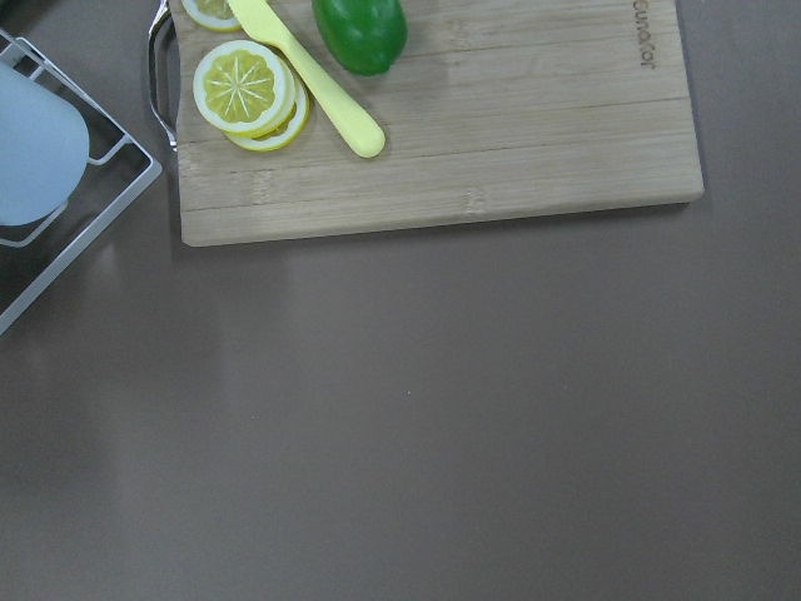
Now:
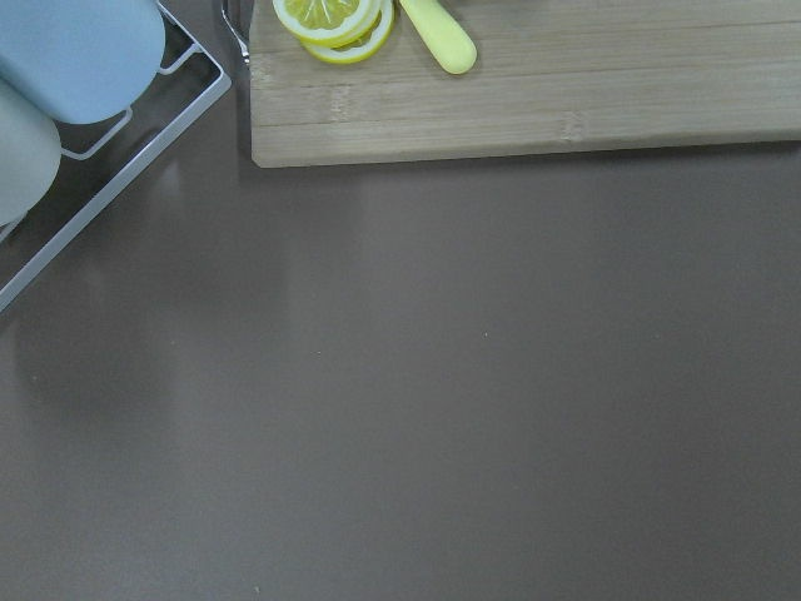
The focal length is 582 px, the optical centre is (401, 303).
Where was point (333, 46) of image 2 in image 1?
[253, 137]
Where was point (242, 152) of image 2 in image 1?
[174, 231]
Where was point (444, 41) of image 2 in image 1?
[355, 129]
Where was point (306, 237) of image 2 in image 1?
[236, 310]
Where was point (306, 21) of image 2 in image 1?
[226, 116]
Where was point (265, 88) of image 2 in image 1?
[193, 175]
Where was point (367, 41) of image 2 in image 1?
[284, 131]
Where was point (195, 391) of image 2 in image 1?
[136, 461]
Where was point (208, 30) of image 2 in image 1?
[138, 122]
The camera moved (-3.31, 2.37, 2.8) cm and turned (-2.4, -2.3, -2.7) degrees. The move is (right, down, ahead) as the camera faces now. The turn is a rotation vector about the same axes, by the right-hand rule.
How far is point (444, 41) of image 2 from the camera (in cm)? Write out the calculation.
Same point in image 1: (355, 129)
Lens distortion: small
With the camera's turn undone = (355, 129) rotated by (2.4, 2.3, 2.7) degrees = (387, 101)
Disparity in y = 101 - 41 = 60 px
Pixels from centre = 101 - 303 = -202 px
Depth = (focal length * move down - pixels from centre * move ahead) / disparity = (582 * 2.37 - (-202) * 2.8) / 60 = (1379.34 - (-565.6)) / 60 = 1944.94 / 60 = 32.4 cm
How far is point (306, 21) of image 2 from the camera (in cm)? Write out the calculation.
Same point in image 1: (226, 116)
Lens distortion: small
With the camera's turn undone = (226, 116) rotated by (2.4, 2.3, 2.7) degrees = (258, 83)
Disparity in y = 83 - 21 = 62 px
Pixels from centre = 83 - 303 = -220 px
Depth = (focal length * move down - pixels from centre * move ahead) / disparity = (582 * 2.37 - (-220) * 2.8) / 62 = (1379.34 - (-616)) / 62 = 1995.34 / 62 = 32.2 cm
